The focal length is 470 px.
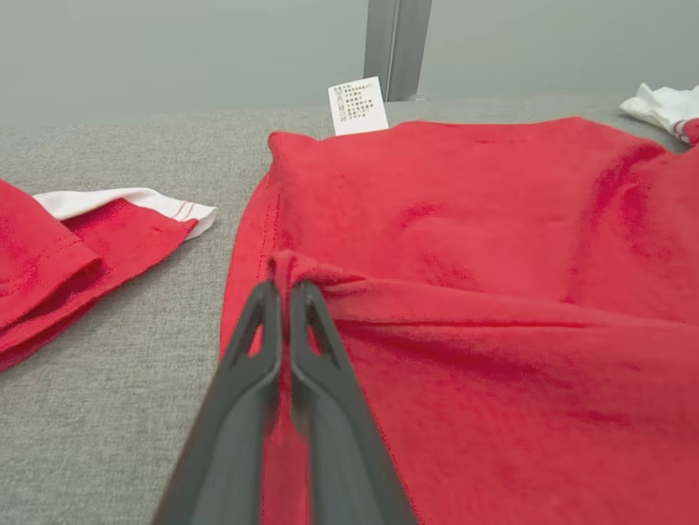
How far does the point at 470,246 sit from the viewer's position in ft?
0.569

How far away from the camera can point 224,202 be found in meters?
0.215

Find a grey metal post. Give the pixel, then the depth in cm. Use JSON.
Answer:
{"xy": [407, 19], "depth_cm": 57.4}

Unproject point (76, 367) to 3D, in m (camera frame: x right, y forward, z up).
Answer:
(-0.090, 0.143, -0.035)

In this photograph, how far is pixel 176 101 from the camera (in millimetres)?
591

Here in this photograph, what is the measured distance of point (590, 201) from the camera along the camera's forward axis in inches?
7.93

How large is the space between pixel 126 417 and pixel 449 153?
16.8cm

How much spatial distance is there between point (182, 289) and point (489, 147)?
0.485 ft

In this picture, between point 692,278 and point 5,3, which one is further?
point 5,3

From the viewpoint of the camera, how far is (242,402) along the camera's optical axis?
71mm

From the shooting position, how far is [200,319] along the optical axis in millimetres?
161

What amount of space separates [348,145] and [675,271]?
0.436 feet

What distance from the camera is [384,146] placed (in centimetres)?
21.7

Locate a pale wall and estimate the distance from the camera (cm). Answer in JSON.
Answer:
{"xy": [39, 26], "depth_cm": 50.3}

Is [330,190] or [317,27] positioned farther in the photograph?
[317,27]

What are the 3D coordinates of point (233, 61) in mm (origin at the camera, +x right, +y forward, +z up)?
(-142, 570, 250)

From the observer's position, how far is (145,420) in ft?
0.434

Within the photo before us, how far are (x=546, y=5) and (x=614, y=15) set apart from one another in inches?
3.43

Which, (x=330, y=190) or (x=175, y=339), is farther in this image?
(x=330, y=190)
